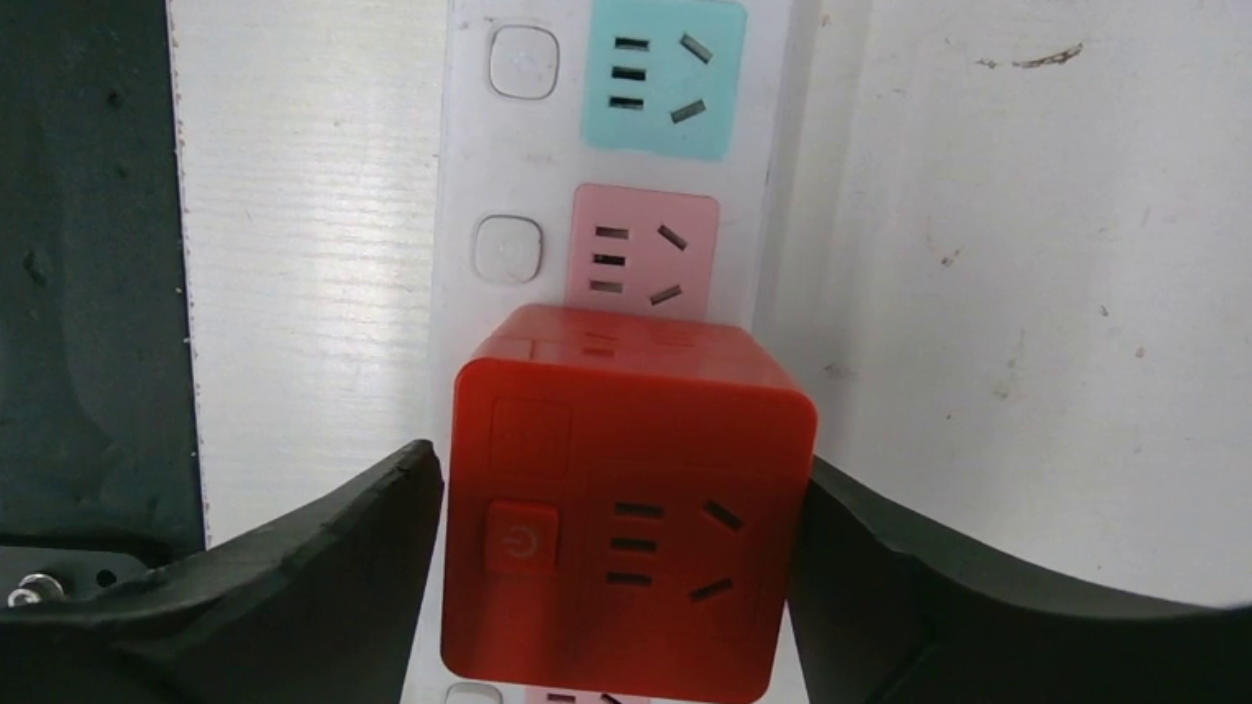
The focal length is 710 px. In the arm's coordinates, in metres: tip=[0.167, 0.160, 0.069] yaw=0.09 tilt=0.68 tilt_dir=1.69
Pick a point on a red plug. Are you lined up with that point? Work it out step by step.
Red plug: at (635, 420)
Going straight down, the gripper lands at: (604, 455)
Gap right in the picture ≈ 0.006 m
Gap up in the picture ≈ 0.018 m
Picture right, in the arm's axes = (cos(yaw), sin(yaw)) = (cos(0.09), sin(0.09)) = (0.996, 0.090)
Picture up, in the arm's axes = (-sin(yaw), cos(yaw)) = (-0.090, 0.996)
Move = gap right × picture right + gap up × picture up = 0.006 × (0.996, 0.090) + 0.018 × (-0.090, 0.996) = (0.004, 0.018) m
New position = tip + move = (0.167, 0.160) + (0.004, 0.018) = (0.171, 0.178) m
Length of the move = √(0.004² + 0.018²) = 0.018 m
Lined up (within 0.02 m)? 0.018 < 0.02, so yes
